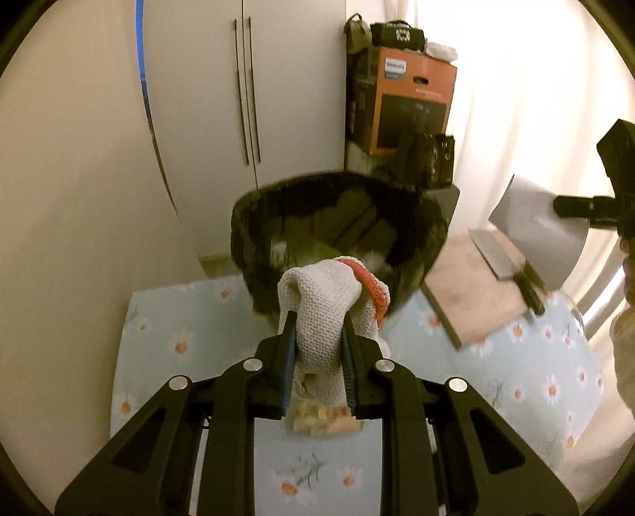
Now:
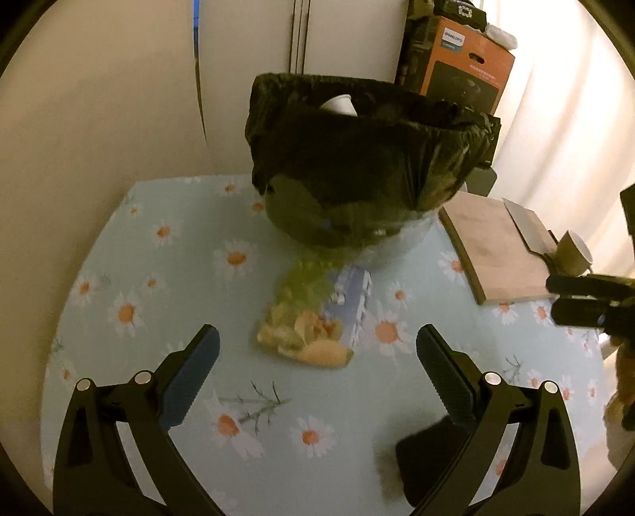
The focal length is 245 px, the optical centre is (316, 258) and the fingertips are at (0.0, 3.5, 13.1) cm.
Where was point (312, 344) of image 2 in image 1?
[334, 422]
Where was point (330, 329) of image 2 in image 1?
[344, 410]
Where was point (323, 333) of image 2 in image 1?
[339, 414]
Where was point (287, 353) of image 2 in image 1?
[318, 432]
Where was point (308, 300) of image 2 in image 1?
[323, 394]
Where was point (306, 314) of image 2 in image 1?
[324, 406]
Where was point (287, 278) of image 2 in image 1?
[302, 378]
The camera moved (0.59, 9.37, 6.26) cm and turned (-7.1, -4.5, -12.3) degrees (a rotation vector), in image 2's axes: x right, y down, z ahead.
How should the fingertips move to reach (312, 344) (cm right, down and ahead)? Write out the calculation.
In image 1: (334, 422)
Lens distortion: too large to triangulate
Estimated depth ≈ 20.8 cm
Right of the camera ≈ -0.4 cm
Down from the camera ≈ 7.6 cm
From the fingertips = (right, down, depth) - fingertips = (-0.4, 7.6, 20.8) - (0.0, 3.5, 13.1) = (-0.4, 4.1, 7.7) cm
Would the fingertips close on that exact spot? no
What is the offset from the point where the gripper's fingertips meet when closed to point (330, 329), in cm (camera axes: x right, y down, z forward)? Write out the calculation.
In image 1: (344, 410)
Lens distortion: too large to triangulate
Estimated depth ≈ 21.4 cm
Right of the camera = (x - centre x) * depth / focal length = (330 - 316) * 21.4 / 245 = 1.2 cm
Down from the camera = (y - centre y) * depth / focal length = (329 - 258) * 21.4 / 245 = 6.2 cm
From the fingertips = (right, down, depth) - fingertips = (1.2, 6.2, 21.4) - (0.0, 3.5, 13.1) = (1.2, 2.7, 8.3) cm
Would the fingertips close on that exact spot? no
